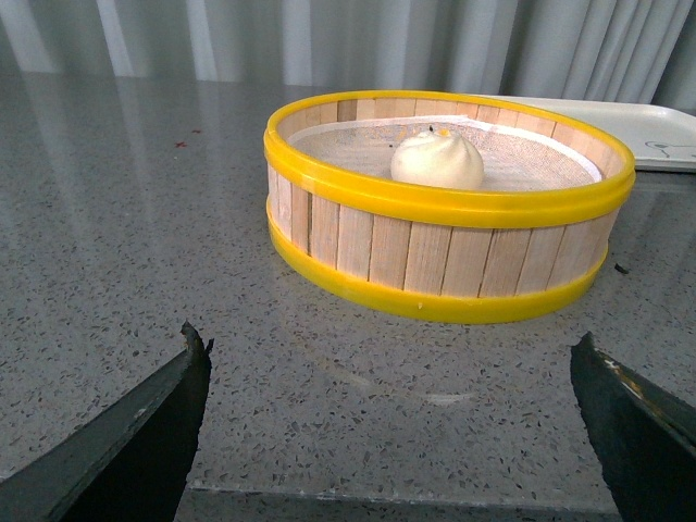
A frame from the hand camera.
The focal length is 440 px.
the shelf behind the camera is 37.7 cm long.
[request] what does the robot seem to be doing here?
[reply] it looks like it's handling a bun and a steamer, maybe putting the bun in or taking it out.
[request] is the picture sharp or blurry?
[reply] mostly sharp and clear
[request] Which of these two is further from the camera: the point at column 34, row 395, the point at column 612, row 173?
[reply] point at column 612, row 173
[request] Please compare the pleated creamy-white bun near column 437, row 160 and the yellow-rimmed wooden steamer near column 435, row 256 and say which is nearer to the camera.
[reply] yellow-rimmed wooden steamer
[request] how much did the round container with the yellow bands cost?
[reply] the photo doesn't show a price, so i can't tell what it cost.
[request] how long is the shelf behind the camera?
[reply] the shelf behind the camera is 37.7 cm long.
